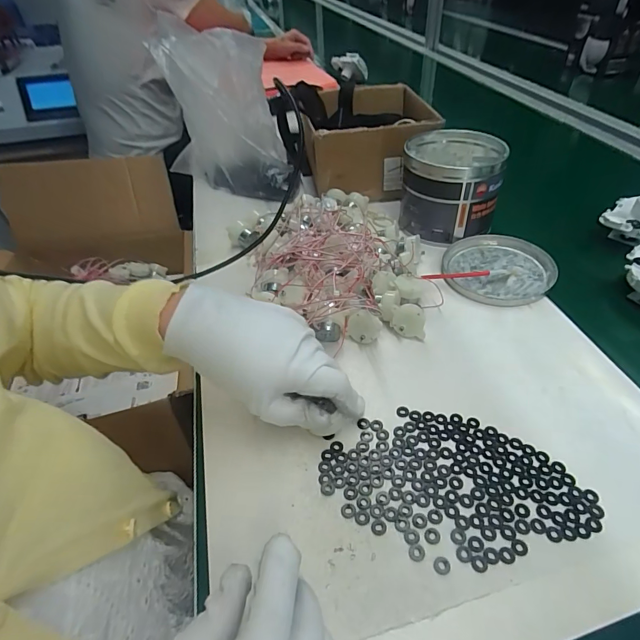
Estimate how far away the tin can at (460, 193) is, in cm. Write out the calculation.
Opposite edges: (449, 129), (449, 244)
Real size ≈ 15.6 cm
Apparent size = 244 − 129 = 115 px
Focal length ≈ 390 px
Distance from the camera = focal length × real size / apparent size = 390 × 15.6 / 115 = 52.9 cm
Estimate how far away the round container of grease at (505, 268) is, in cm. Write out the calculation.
Opposite edges: (441, 258), (556, 281)
Real size ≈ 14.3 cm
Apparent size = √((556 − 441)² + (281 − 258)²) = 117 px
Distance from the camera = focal length × real size / apparent size = 390 × 14.3 / 117 = 47.7 cm
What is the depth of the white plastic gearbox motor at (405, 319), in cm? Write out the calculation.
Opposite edges: (407, 303), (407, 339)
Real size ≈ 3.7 cm
Apparent size = 339 − 303 = 36 px
Distance from the camera = focal length × real size / apparent size = 390 × 3.7 / 36 = 40.1 cm
